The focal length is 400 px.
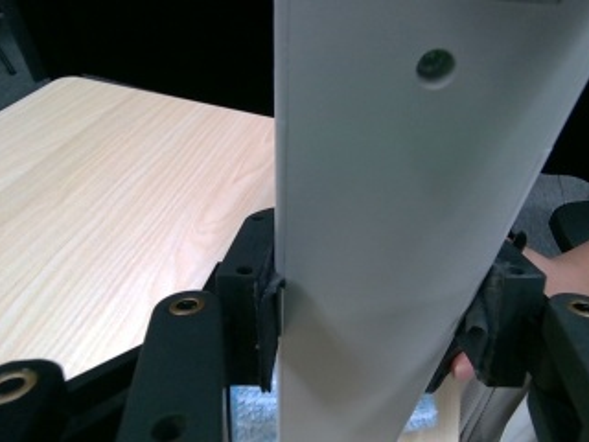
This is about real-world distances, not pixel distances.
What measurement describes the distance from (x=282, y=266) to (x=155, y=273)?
0.311 m

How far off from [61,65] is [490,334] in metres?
1.768

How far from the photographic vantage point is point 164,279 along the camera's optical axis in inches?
14.32

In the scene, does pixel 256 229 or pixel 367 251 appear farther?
pixel 256 229

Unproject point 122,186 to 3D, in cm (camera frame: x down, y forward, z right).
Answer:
(-3.7, 44.8, -18.5)

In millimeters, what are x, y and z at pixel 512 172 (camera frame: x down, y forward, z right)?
(-8, 63, 36)

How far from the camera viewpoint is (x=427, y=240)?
0.235 ft

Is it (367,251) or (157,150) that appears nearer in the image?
(367,251)

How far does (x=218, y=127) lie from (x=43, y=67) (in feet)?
4.444

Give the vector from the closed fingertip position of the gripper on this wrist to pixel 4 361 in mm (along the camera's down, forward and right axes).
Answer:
(98, 205, -235)

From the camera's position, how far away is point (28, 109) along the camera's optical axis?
1.817ft

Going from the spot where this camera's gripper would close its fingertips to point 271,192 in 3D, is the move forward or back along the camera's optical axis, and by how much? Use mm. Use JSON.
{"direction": "forward", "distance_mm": 334}

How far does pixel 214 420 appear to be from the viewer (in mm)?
49

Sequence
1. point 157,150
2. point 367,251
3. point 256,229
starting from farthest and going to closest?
1. point 157,150
2. point 256,229
3. point 367,251

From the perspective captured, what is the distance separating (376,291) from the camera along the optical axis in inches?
3.19

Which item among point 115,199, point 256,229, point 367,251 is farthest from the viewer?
point 115,199

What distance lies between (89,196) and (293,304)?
1.353 ft

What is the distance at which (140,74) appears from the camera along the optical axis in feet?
4.655

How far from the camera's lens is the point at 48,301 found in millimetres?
347

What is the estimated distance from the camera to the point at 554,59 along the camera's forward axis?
5.2 cm

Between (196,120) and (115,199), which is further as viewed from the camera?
(196,120)

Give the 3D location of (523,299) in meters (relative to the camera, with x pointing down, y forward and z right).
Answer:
(0.015, 0.074, 0.045)

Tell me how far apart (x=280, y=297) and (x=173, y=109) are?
20.87 inches

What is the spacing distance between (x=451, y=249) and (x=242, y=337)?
4.4 cm

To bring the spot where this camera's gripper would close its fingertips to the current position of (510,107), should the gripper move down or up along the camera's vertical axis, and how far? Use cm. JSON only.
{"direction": "up", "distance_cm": 2.4}

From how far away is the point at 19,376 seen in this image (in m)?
0.060

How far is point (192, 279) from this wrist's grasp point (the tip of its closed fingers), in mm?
279
